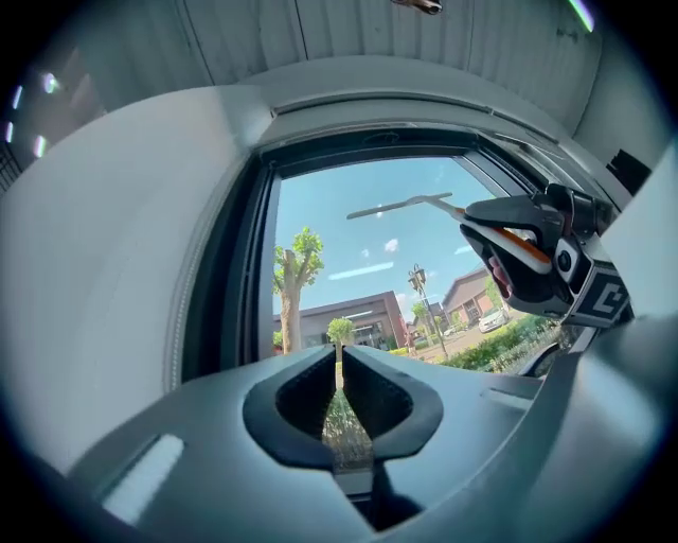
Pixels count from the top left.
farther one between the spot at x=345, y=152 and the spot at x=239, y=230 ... The spot at x=345, y=152.
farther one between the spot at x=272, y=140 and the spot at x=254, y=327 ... The spot at x=272, y=140.
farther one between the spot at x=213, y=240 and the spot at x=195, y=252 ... The spot at x=213, y=240.
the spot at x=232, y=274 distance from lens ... 20.9 centimeters.
